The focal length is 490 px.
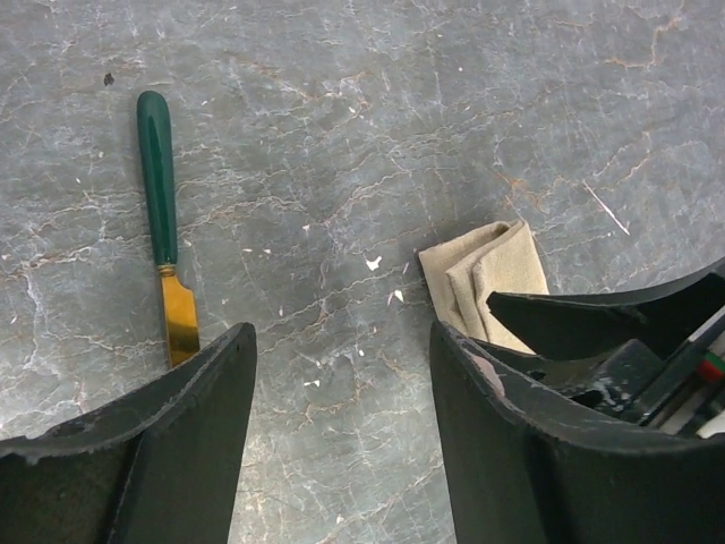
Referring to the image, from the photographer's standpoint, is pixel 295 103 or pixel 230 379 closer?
pixel 230 379

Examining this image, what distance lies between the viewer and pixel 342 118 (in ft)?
0.942

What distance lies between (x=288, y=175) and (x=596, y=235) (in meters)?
0.263

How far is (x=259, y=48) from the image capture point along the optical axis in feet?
0.867

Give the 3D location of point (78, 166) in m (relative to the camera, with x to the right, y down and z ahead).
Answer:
(-0.127, -0.048, 0.215)

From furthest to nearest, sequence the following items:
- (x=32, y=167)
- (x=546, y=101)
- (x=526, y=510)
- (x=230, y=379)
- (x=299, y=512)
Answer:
1. (x=546, y=101)
2. (x=299, y=512)
3. (x=32, y=167)
4. (x=230, y=379)
5. (x=526, y=510)

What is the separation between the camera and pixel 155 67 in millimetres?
236

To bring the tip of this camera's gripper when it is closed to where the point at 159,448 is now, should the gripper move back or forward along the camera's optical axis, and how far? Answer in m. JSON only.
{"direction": "back", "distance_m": 0.077}

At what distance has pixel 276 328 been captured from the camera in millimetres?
255

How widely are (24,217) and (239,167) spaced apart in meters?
0.099

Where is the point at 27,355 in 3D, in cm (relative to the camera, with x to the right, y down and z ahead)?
(-14.0, 3.5, 19.9)

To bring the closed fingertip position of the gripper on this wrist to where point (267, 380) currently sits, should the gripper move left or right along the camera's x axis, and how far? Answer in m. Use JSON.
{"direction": "left", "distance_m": 0.042}

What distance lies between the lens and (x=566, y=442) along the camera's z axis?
63mm

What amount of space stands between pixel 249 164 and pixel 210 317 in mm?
82

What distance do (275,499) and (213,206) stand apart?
151 millimetres

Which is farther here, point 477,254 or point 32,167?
point 477,254

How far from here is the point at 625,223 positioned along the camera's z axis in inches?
16.45

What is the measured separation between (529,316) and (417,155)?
12.7 cm

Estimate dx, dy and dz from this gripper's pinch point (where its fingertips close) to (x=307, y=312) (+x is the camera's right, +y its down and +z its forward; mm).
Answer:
(-23, 3, 115)

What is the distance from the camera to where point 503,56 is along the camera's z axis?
361 millimetres

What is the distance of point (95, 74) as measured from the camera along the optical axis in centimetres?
22.2

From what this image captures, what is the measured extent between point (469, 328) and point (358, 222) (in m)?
0.090

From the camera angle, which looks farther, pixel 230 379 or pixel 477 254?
pixel 477 254

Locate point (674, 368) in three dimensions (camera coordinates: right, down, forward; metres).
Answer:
(0.089, 0.028, 0.142)

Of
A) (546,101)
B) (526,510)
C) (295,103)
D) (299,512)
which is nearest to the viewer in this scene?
(526,510)

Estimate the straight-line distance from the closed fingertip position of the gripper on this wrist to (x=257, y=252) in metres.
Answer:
0.118

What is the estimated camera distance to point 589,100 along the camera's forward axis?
1.340 ft
